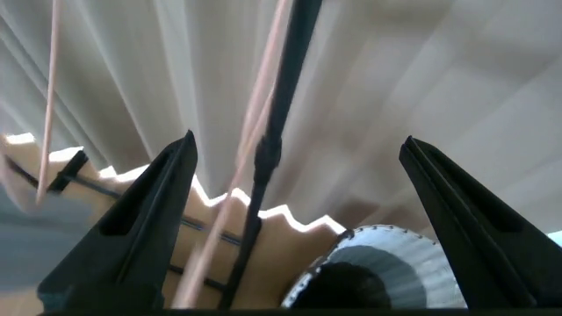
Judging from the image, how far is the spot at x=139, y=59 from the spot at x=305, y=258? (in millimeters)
around 824 millimeters
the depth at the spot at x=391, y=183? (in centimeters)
around 75.9 centimeters
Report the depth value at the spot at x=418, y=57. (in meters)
around 0.431 meters
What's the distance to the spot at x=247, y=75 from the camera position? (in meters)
around 0.528 meters
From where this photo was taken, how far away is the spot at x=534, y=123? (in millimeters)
around 496 millimeters
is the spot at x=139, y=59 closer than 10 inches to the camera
nope
